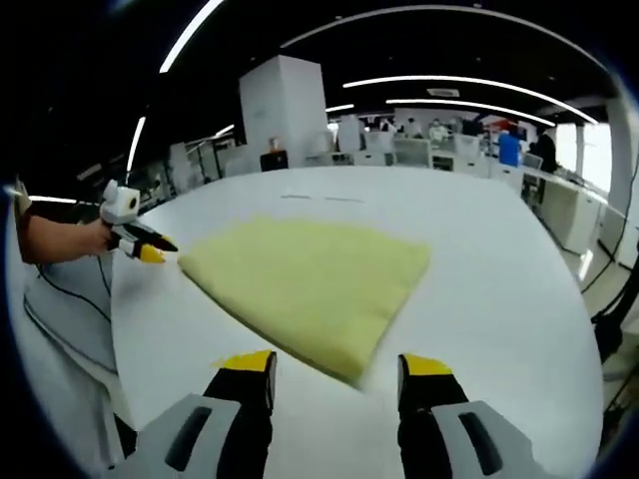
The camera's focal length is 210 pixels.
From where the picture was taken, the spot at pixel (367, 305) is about 18.8 centimeters away.
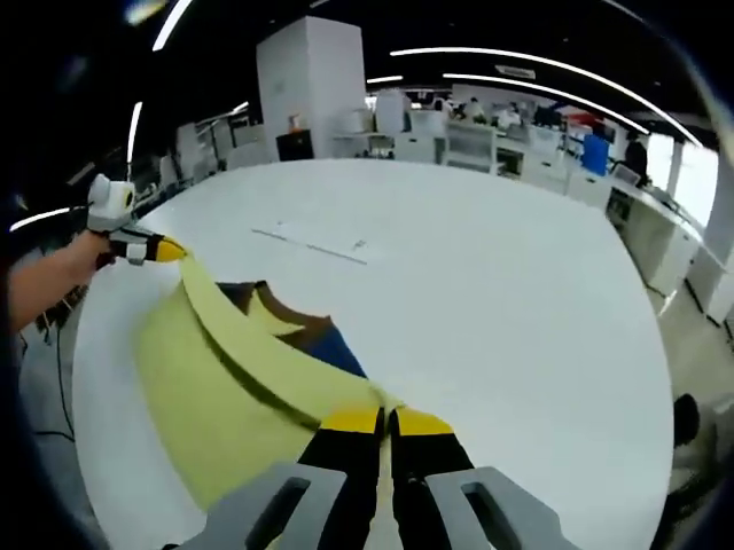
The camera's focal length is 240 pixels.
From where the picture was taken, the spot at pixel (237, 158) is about 177.7 centimeters away.
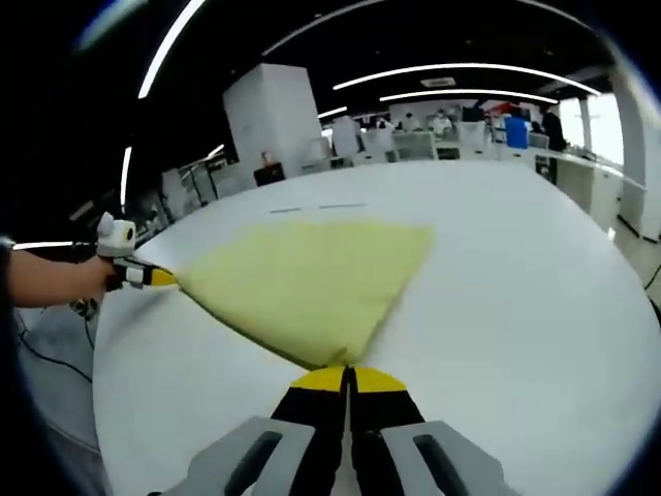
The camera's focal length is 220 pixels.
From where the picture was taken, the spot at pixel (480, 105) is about 357.1 centimeters away.
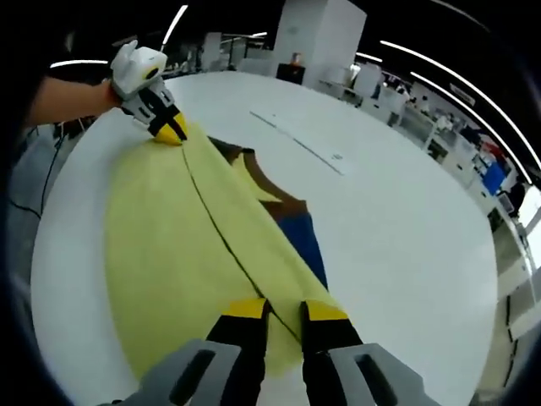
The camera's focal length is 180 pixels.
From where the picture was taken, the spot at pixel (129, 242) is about 11.5 centimeters away.
